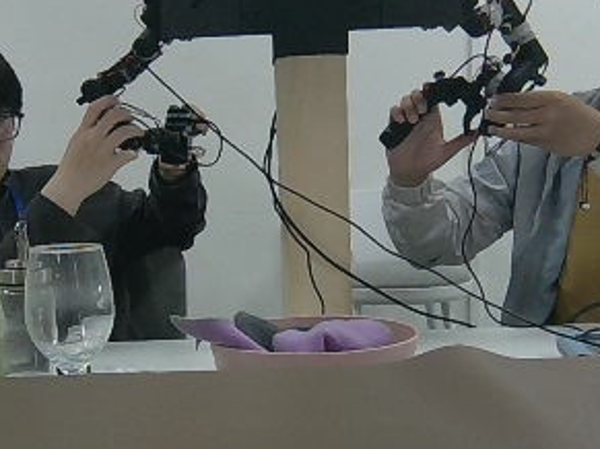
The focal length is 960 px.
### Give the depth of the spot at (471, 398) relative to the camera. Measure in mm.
I'd say 623 mm.

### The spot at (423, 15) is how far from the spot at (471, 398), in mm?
The distance is about 791 mm.

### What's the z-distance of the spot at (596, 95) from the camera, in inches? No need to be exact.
64 in.

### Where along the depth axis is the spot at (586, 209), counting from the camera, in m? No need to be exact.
1.56 m, roughly.

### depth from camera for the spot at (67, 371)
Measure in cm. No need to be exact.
It's 80 cm away.

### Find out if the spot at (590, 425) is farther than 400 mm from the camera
Yes

